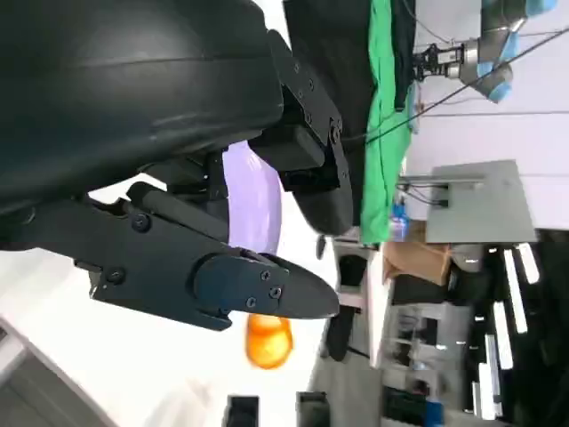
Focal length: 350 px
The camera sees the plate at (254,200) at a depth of 45.6 cm.
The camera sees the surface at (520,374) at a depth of 451.0 cm.
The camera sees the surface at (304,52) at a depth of 79.1 cm.
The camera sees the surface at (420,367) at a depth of 518.9 cm.
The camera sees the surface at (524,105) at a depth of 188.0 cm.
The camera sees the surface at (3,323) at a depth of 19.8 cm.
